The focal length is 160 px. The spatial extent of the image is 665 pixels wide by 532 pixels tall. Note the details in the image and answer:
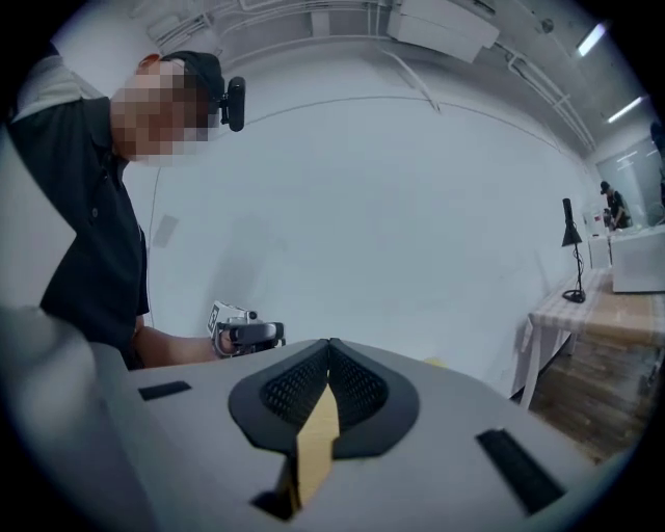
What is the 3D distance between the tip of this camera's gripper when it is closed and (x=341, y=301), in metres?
0.51

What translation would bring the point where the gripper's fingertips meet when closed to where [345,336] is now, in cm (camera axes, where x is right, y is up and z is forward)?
(5.8, -23.1, 48.4)

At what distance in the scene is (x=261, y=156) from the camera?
2.205 feet

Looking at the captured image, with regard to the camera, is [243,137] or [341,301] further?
[243,137]

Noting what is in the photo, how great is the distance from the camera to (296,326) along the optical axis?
0.60m

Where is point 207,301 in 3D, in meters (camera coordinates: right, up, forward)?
(-0.605, -0.181, 0.632)

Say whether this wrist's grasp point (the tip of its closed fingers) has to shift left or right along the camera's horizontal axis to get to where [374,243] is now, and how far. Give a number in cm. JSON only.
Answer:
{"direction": "right", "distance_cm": 17.5}

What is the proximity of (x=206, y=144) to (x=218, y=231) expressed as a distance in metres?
0.67

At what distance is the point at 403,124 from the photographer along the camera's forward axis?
0.65 meters

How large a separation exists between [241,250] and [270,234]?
0.511ft

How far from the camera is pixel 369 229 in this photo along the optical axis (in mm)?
617

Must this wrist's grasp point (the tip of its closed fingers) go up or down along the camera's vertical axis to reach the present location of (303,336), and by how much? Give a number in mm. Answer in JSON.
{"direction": "down", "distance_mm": 237}

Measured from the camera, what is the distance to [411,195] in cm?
61.8

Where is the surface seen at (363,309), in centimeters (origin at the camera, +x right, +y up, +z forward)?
(12.0, -17.5, 59.5)

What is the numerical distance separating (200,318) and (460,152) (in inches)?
65.36

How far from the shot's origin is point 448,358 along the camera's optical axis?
0.55 metres

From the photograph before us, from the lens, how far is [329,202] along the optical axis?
634 millimetres

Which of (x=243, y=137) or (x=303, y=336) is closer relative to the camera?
(x=303, y=336)

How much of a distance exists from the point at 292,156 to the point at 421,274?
0.80 meters

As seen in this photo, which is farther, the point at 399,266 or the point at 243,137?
the point at 243,137

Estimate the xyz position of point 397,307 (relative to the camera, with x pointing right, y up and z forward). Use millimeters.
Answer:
(258, -169, 588)

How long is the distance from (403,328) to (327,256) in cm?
42.7

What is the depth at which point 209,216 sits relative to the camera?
0.66 meters

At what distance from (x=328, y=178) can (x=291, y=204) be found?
7.93 inches

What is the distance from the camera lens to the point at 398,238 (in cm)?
60.7
